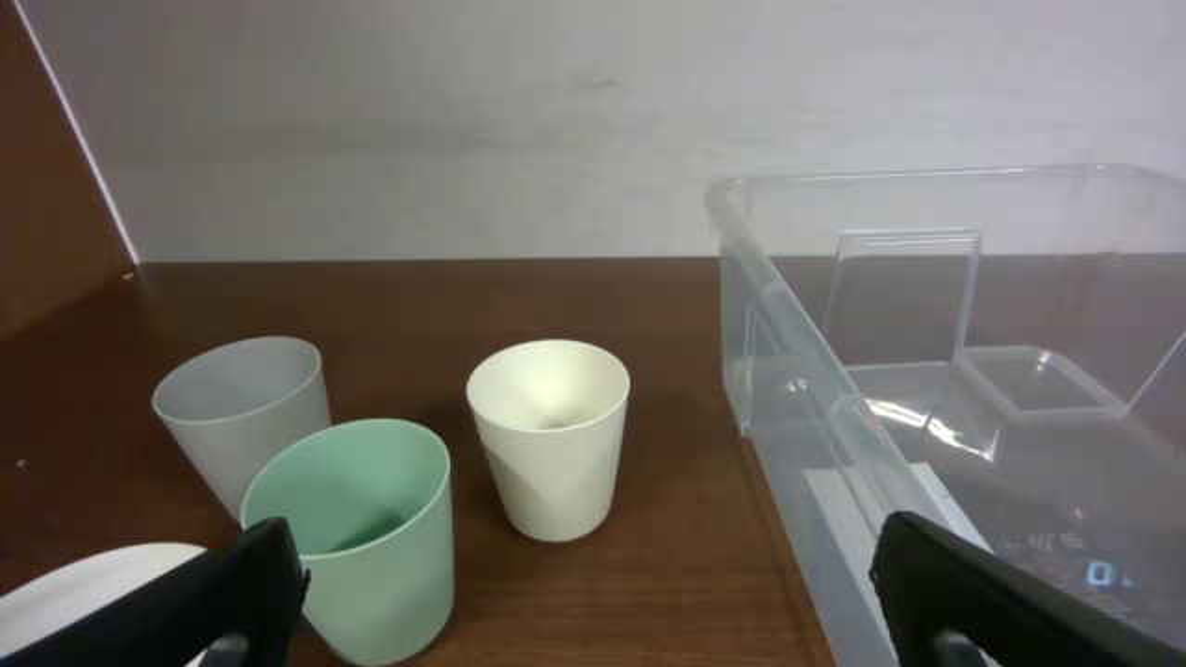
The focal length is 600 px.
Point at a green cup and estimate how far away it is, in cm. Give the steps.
Position in the image: (356, 484)
Edge pixels: (309, 435), (442, 627)
Size in the image = √((442 - 309)² + (627 - 435)²) = 234 px
Actual size ≈ 10.2 cm
Distance = focal length · actual size / size in the image = 600 · 10.2 / 234 = 26.2 cm
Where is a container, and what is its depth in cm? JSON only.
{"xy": [953, 302], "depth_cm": 41.5}
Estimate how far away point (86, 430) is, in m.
0.413
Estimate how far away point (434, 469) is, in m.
0.260
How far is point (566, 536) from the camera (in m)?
0.307
